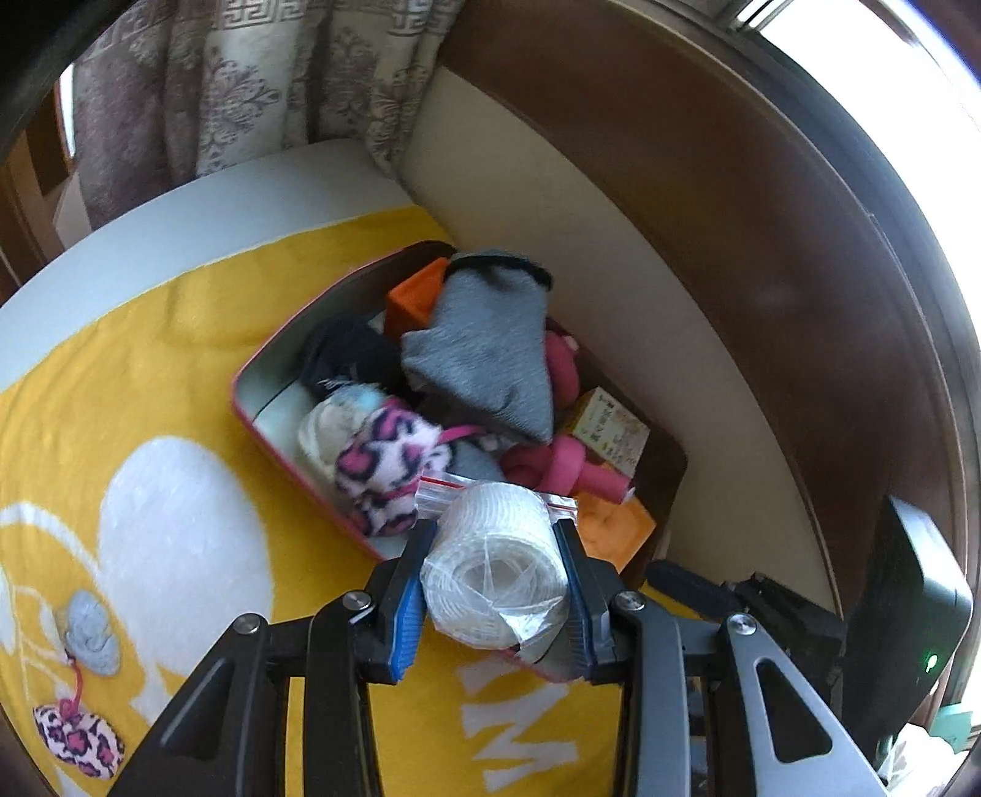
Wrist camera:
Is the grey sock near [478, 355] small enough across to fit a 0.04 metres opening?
No
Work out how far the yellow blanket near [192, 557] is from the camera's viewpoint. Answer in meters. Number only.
0.163
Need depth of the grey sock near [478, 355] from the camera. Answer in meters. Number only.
0.176
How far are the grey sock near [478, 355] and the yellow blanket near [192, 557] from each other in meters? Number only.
0.208
